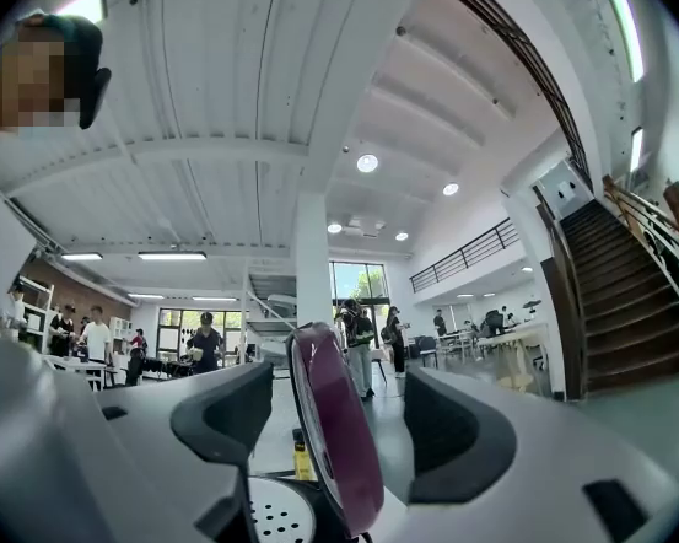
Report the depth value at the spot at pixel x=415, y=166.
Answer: About 5.62 metres.
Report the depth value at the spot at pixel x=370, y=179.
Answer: About 5.90 metres.
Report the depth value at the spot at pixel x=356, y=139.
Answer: About 4.65 metres.
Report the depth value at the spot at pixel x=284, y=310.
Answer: About 1.62 metres.
